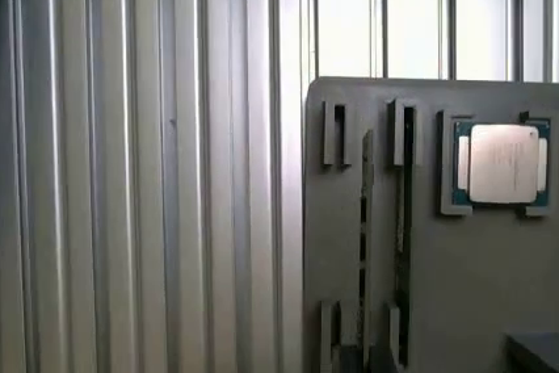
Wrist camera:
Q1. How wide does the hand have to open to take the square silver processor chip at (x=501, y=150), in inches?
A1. About 1.5 in across.

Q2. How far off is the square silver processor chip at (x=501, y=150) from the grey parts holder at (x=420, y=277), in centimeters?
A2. 8.2 cm

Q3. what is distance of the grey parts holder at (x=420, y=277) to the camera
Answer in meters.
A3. It's 0.291 m away.

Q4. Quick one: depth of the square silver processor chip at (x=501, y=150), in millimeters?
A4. The camera is 277 mm from the square silver processor chip at (x=501, y=150).

